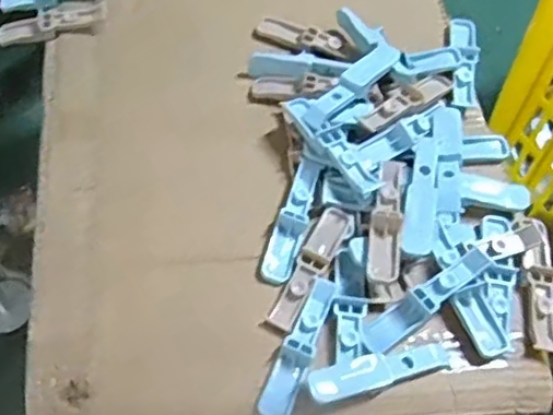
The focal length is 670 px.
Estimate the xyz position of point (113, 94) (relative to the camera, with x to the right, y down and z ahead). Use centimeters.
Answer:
(-13.8, -9.5, 55.9)

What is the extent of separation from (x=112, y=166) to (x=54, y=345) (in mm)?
153

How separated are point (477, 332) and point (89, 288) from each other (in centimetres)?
26.3

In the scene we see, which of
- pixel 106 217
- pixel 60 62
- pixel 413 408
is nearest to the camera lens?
pixel 413 408

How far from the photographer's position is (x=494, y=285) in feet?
1.538

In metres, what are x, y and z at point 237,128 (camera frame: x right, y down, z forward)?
(-0.032, -0.065, 0.549)

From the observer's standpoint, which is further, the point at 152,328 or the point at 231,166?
the point at 231,166

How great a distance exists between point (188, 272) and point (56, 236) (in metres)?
0.100

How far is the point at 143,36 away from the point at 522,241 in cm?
36.0

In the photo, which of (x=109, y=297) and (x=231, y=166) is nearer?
(x=109, y=297)

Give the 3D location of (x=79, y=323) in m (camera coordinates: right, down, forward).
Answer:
(-0.134, 0.079, 0.442)

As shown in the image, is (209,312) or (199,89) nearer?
(209,312)

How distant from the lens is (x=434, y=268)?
0.475m

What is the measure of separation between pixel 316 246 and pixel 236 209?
0.232ft

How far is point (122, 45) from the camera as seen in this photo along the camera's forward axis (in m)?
0.590

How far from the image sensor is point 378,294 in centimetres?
46.1

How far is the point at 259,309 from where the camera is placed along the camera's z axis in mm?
464

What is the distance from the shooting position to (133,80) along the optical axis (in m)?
0.571

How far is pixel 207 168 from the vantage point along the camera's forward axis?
1.730 ft

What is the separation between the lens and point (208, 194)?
0.516 metres

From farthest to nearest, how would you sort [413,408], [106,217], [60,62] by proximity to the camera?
[60,62], [106,217], [413,408]

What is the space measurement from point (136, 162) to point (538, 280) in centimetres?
30.7

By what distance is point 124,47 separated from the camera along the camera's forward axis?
1.931 ft
